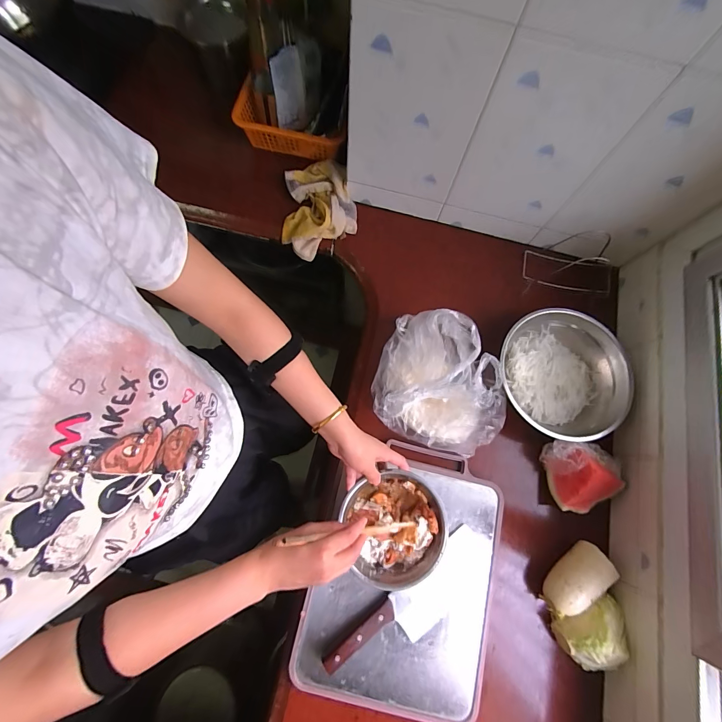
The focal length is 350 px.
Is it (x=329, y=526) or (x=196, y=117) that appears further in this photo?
(x=196, y=117)

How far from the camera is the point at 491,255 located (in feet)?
2.389

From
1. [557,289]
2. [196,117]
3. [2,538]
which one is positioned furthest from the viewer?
[196,117]

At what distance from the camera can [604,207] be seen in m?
0.610

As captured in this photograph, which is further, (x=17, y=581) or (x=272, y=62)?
(x=272, y=62)

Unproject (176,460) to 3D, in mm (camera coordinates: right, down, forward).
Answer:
(-165, 89, 312)

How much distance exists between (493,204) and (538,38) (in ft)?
0.893

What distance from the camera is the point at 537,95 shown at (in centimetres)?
47.3

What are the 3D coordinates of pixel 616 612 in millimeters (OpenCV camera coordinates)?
(382, 377, 520)

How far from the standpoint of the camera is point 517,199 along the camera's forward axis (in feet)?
2.100

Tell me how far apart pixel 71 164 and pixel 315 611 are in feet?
2.017

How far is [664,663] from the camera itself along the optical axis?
1.594 feet

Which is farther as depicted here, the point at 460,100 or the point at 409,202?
the point at 409,202

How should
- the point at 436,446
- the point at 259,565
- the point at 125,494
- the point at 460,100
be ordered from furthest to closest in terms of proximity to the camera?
the point at 436,446 → the point at 460,100 → the point at 259,565 → the point at 125,494

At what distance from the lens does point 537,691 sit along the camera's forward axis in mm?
532

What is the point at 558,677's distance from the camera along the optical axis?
54.4 cm

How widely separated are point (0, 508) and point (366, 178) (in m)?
0.680

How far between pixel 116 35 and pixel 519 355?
1147mm

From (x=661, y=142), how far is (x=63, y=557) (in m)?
0.798

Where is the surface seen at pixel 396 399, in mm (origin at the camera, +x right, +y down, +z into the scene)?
(59, 64, 578)

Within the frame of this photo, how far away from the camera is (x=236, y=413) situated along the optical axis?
1.472ft

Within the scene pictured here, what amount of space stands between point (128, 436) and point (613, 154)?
28.10 inches

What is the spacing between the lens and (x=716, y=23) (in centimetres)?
36.4
